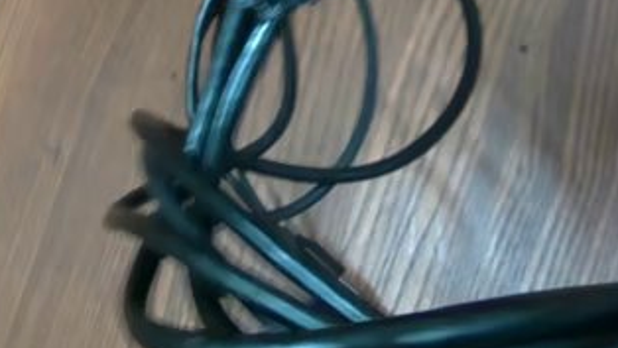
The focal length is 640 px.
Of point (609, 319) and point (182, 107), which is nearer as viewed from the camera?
point (609, 319)

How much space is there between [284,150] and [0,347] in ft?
0.794

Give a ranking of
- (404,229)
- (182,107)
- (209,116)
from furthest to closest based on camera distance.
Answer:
(182,107) > (404,229) > (209,116)

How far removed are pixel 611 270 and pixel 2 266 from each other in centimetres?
37.7

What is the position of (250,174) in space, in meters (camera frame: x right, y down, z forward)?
(-0.036, 0.000, 0.383)

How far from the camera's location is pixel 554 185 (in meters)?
0.320

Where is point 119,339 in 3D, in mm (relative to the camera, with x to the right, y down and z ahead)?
(-117, 102, 382)

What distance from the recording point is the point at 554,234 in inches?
12.34

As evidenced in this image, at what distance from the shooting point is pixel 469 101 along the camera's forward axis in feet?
1.140

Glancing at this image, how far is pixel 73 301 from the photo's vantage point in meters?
0.402

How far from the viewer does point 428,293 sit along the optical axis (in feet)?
1.066

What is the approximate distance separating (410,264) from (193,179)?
0.245m

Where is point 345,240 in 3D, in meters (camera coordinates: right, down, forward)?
(0.018, 0.036, 0.349)

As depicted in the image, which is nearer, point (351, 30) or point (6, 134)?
point (351, 30)

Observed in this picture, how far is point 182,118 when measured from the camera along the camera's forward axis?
16.28 inches

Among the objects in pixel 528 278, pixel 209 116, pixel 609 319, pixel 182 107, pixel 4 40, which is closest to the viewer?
pixel 609 319

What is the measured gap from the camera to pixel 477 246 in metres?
0.324

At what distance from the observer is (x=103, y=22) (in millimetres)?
470

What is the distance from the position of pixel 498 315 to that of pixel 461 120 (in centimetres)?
27.6

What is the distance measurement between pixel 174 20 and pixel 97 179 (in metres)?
0.124

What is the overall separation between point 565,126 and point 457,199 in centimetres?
5.9

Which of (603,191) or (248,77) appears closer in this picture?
(248,77)

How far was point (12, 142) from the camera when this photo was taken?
47.0 centimetres
